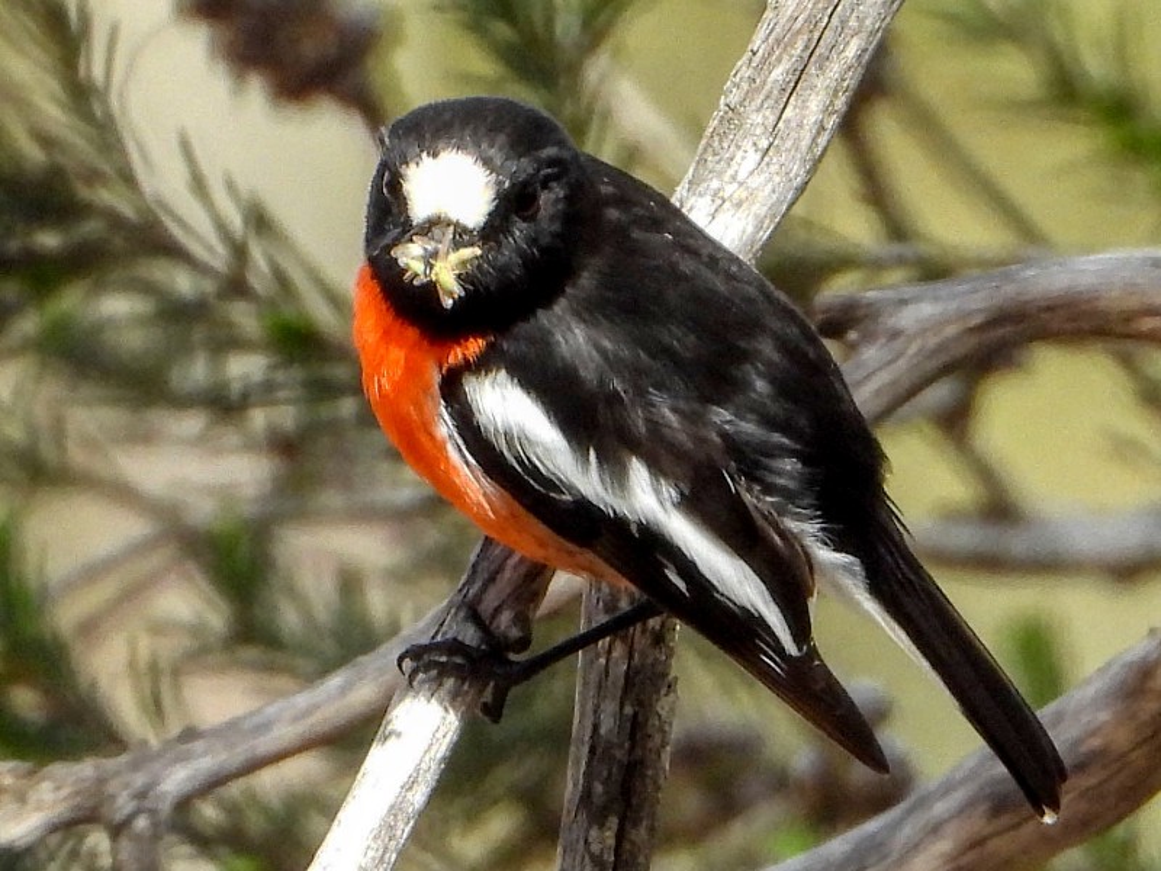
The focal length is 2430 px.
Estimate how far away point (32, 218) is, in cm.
33.7
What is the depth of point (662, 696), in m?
0.290
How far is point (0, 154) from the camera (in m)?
0.338
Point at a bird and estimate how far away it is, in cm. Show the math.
Position in the image: (643, 415)
Endpoints: (382, 166), (1055, 799)
Apparent span = √((1055 - 382)² + (799 - 166)²) = 924 px
Real span ≈ 10.6 cm
Depth = focal length · real span / apparent span = 2430 · 10.6 / 924 = 27.9 cm
